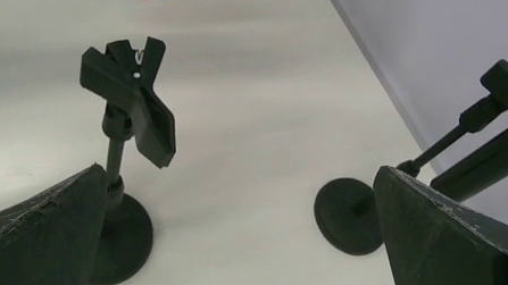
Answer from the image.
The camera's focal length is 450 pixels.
Query: If the black clip stand at (121,74) were shoved to the right across the picture, would it head toward the edge or the middle?
Result: the middle
Query: Is a leftward sweep from the image centre the one that risks meeting the black clip stand at (121,74)?
Result: yes
